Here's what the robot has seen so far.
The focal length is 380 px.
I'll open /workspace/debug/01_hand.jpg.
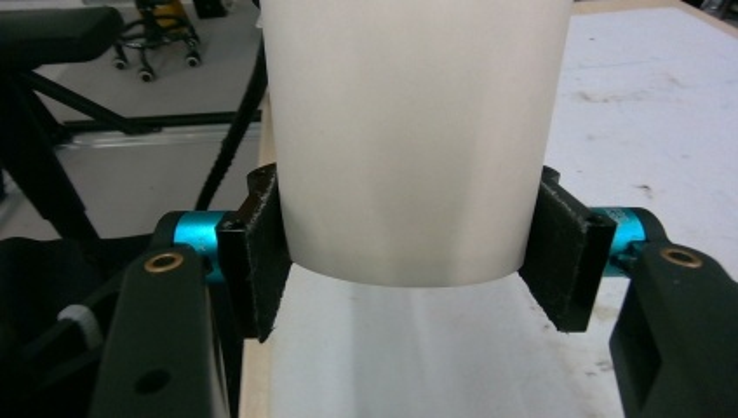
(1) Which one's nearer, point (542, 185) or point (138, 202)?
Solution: point (542, 185)
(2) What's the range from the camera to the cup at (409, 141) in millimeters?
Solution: 71
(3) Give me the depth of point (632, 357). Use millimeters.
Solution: 69
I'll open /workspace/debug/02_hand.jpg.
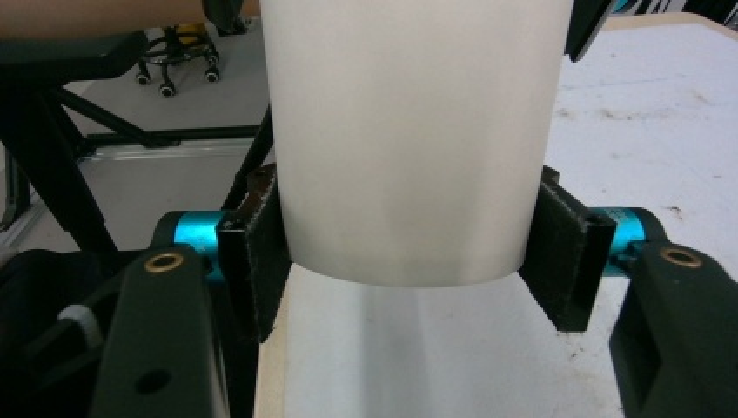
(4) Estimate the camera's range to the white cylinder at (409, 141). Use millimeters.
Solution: 71
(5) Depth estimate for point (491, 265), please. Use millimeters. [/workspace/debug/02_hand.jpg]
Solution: 84
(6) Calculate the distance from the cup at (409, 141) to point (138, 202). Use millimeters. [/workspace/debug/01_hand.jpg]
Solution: 1308
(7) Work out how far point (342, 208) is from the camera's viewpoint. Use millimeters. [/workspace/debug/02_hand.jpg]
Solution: 78
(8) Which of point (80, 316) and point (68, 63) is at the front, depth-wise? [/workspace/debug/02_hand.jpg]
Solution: point (80, 316)
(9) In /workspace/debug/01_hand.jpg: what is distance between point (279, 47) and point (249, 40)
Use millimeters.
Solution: 2203
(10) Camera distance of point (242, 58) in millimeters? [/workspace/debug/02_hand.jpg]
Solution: 2045
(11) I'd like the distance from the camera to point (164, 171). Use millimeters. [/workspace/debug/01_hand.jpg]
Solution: 1260
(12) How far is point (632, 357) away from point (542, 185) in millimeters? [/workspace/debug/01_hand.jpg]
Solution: 40
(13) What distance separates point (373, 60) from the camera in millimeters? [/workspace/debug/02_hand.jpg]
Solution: 66
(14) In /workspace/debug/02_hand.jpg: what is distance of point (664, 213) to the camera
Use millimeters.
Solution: 252
